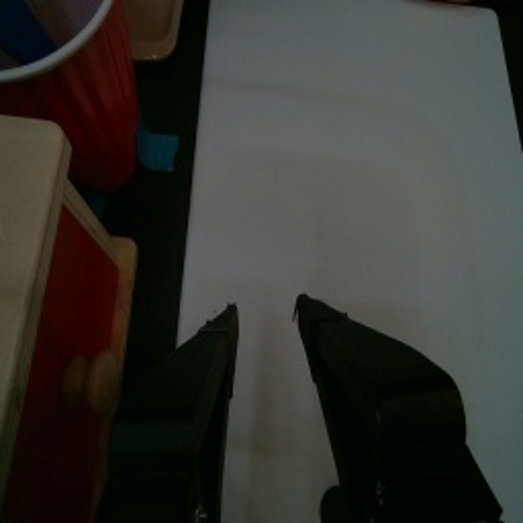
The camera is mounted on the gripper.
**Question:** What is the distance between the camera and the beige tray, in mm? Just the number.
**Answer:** 247

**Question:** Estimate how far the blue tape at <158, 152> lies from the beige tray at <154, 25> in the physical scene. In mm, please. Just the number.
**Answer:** 86

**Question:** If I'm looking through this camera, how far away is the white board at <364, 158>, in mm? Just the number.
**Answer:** 233

